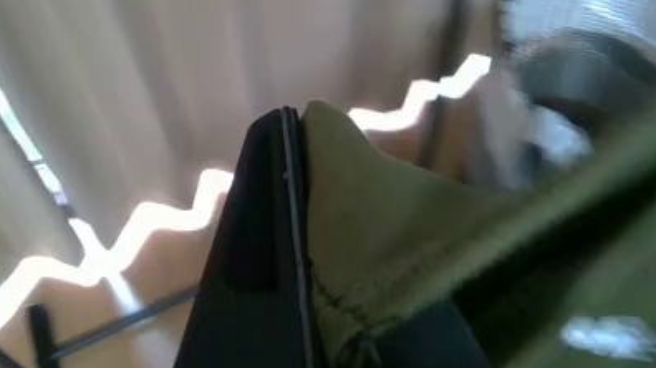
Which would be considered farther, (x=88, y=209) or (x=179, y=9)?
(x=88, y=209)

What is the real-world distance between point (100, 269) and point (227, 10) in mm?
615

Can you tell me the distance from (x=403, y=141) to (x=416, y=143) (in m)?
0.030

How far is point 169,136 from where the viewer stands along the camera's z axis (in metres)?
0.981

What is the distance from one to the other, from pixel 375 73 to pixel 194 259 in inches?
21.67

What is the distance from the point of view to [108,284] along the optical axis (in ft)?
3.563

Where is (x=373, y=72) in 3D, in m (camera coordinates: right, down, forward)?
(0.093, -0.243, 1.174)

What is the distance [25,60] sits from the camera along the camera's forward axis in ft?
2.411

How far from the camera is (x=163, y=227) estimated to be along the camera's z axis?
115.8cm

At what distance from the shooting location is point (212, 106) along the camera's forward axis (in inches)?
39.26

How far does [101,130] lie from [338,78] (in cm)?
48.6

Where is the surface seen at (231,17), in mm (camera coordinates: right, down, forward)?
(-158, -270, 849)

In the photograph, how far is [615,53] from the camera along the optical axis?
3.666ft

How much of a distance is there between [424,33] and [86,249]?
33.17 inches

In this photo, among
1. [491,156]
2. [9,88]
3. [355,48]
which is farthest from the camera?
[355,48]

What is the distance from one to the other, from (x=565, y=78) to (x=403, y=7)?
0.383m

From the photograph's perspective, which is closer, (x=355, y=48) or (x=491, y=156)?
(x=491, y=156)

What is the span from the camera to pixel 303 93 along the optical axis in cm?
110.0

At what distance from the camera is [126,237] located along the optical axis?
3.686 feet

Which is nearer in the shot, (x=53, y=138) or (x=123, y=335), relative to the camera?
(x=53, y=138)

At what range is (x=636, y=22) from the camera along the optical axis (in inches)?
41.59

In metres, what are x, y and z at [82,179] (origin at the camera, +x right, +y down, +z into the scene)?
(-0.453, -0.008, 0.952)

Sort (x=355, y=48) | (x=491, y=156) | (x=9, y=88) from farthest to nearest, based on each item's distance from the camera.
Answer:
(x=355, y=48), (x=491, y=156), (x=9, y=88)
